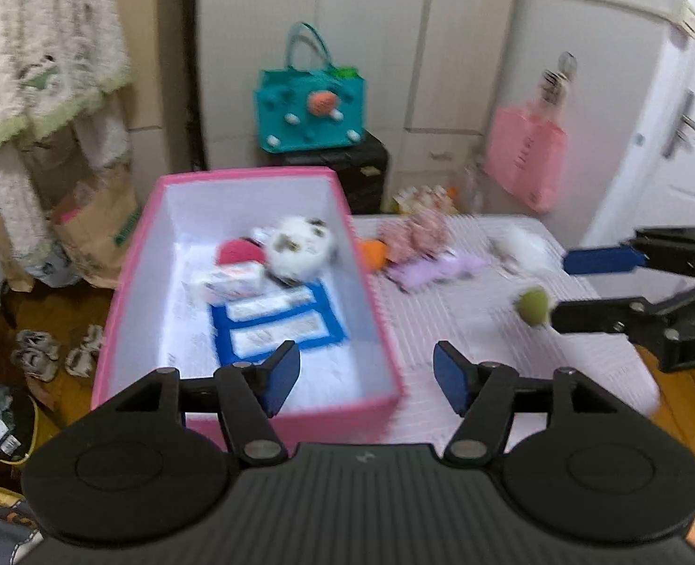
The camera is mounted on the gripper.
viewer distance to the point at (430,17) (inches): 34
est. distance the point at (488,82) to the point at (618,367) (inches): 45
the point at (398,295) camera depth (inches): 16
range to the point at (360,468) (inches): 2
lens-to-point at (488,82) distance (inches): 42
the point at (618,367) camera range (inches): 14
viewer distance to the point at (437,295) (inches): 17
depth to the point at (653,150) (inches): 24
